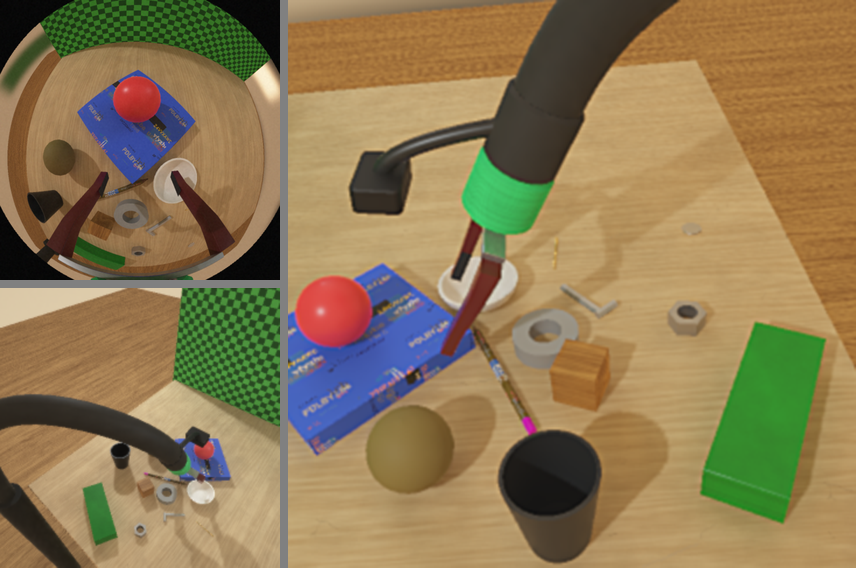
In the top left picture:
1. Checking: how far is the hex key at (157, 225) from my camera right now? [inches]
5.5 inches
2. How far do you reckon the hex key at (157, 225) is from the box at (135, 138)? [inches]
7.3 inches
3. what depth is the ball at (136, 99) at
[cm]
9.7 centimeters
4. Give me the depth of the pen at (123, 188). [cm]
15.3 centimeters
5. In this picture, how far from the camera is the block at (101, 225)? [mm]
109 millimeters
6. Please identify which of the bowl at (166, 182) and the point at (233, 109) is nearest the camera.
the bowl at (166, 182)
